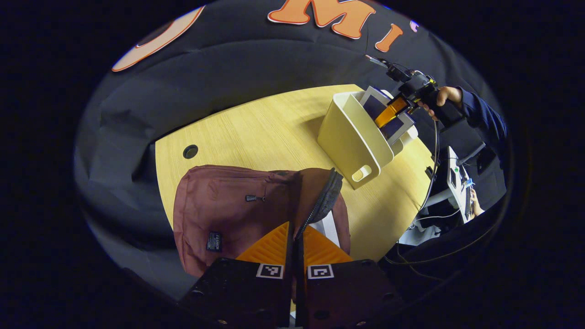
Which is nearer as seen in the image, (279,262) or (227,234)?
(279,262)

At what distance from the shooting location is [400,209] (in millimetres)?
408

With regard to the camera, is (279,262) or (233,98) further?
(233,98)

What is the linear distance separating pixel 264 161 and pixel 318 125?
0.876ft

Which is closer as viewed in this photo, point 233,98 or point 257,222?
point 257,222

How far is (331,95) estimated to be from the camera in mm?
656

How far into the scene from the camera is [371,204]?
40.6 centimetres

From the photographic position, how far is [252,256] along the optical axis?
0.258 feet

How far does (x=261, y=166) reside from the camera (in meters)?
0.423

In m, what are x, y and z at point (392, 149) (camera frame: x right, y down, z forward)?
(0.332, -0.069, 0.396)

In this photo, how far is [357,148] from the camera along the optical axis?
0.338 metres

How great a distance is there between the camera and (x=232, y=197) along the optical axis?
306mm

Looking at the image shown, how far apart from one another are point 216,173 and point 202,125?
0.313 meters

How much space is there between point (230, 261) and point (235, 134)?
47.1 centimetres

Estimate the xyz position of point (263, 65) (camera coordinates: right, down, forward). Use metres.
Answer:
(-0.091, -0.371, 0.351)

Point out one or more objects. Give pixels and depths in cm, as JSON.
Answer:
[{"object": "schoolbag", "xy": [237, 210], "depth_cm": 29.8}, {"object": "wooden table", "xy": [255, 132], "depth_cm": 47.9}, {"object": "shelf", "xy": [352, 132], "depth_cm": 32.7}]

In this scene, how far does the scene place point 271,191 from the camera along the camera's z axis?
1.093 feet

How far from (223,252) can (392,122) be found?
0.547 m
